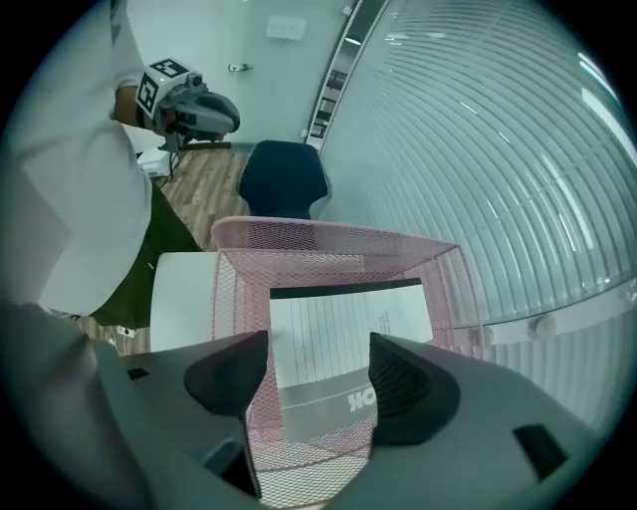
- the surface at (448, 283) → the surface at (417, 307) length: 10.9cm
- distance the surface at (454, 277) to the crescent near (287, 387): Not in the image
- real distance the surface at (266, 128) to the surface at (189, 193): 117.7cm
